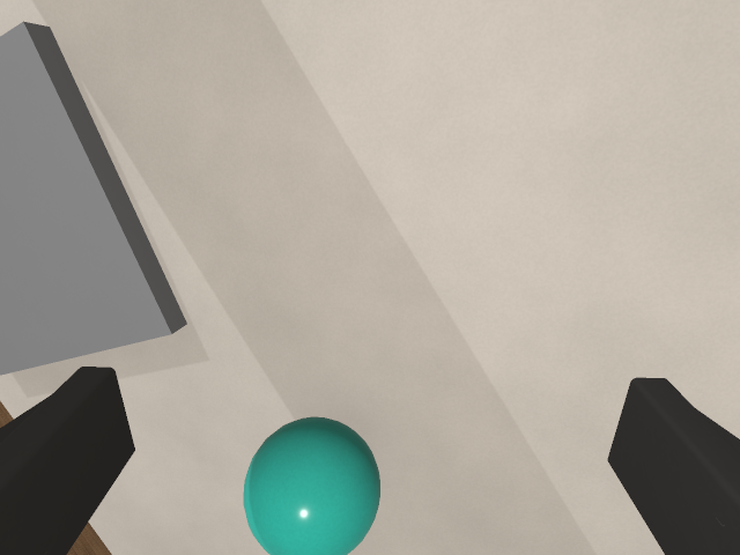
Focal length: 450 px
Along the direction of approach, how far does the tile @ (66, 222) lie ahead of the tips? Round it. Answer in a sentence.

The forward offset of the tile @ (66, 222) from the gripper's fingertips along the tool axis is 8 cm.

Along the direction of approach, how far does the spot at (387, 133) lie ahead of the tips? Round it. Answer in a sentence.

The forward offset of the spot at (387, 133) from the gripper's fingertips along the tool axis is 6 cm.

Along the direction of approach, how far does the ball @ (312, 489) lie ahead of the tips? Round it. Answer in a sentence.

The forward offset of the ball @ (312, 489) from the gripper's fingertips along the tool axis is 2 cm.

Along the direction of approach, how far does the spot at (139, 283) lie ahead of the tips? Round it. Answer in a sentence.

The forward offset of the spot at (139, 283) from the gripper's fingertips along the tool axis is 7 cm.

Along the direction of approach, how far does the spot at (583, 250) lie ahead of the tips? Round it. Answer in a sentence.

The forward offset of the spot at (583, 250) from the gripper's fingertips along the tool axis is 4 cm.

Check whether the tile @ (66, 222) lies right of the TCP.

no

